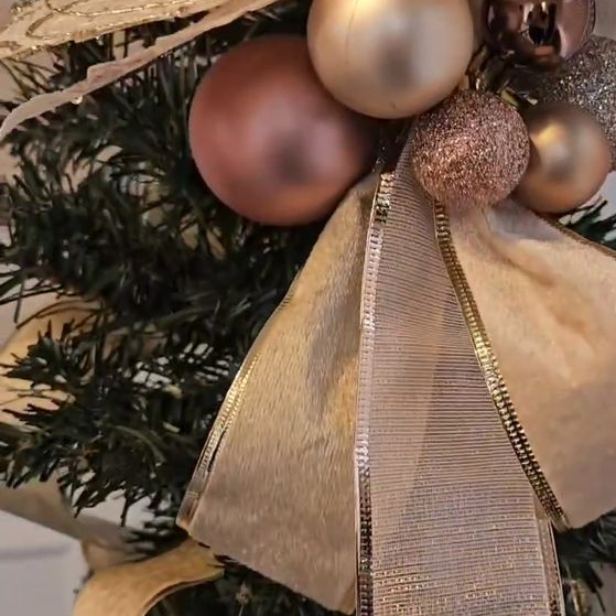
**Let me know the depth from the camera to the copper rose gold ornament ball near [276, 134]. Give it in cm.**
~47.3 centimetres.

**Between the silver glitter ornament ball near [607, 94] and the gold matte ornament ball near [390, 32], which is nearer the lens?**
The gold matte ornament ball.

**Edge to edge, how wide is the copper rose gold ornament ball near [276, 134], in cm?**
~5.9 centimetres.

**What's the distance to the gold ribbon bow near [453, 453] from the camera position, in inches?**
~19.9 inches.

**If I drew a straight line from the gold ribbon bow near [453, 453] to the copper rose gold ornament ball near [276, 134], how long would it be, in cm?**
~12.0 centimetres.

